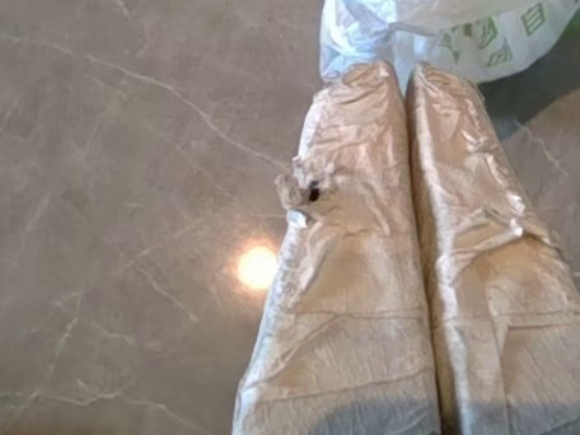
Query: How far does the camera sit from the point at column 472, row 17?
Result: Around 20.3 inches.
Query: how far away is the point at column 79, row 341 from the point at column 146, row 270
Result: Around 3.0 inches.
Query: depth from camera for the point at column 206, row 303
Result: Around 26.9 inches.
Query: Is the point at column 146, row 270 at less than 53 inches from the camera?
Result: Yes.
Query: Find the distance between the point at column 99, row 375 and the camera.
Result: Around 26.5 inches.
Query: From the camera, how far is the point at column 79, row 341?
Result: Around 26.8 inches.
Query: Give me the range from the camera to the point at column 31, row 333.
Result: Around 26.9 inches.
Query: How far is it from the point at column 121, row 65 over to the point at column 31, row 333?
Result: Around 9.5 inches.
